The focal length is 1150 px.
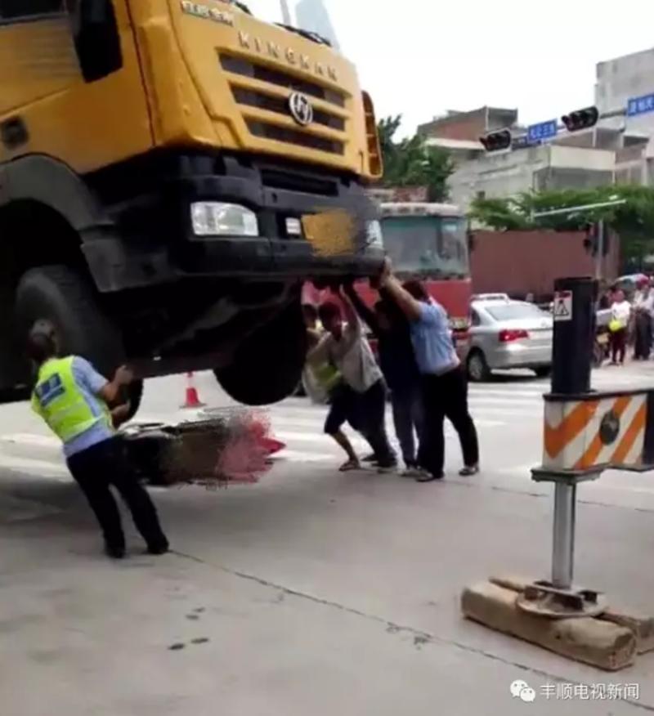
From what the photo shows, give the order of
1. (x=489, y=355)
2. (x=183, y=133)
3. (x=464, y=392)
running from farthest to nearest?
(x=489, y=355) → (x=464, y=392) → (x=183, y=133)

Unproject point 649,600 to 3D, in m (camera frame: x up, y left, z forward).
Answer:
(-1.16, -1.54, 5.49)

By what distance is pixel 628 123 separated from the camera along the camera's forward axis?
6875 cm

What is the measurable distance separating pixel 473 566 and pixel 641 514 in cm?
175

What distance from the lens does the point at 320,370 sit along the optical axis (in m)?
9.58

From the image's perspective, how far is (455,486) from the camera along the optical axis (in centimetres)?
864

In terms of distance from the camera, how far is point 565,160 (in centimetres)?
6284

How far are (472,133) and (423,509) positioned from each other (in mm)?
69957

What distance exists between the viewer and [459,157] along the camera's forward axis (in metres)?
68.6

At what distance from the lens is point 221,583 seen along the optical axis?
19.6 feet

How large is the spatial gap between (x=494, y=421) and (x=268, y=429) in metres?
3.47

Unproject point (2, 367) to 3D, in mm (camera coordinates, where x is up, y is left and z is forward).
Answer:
(-61, 2086, 7395)

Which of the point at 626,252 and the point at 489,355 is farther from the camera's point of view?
the point at 626,252

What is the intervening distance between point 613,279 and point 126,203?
2845 cm

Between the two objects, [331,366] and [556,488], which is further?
[331,366]

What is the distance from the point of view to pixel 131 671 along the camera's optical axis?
15.2 feet

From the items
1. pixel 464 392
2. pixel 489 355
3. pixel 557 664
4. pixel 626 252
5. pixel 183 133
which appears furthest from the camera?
pixel 626 252

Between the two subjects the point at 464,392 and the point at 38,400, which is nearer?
the point at 38,400

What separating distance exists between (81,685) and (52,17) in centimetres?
393

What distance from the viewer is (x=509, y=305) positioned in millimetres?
19844

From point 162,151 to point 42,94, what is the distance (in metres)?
0.98

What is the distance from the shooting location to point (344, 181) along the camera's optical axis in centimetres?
731

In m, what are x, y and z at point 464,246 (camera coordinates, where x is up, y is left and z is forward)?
(1.75, -2.16, 17.98)
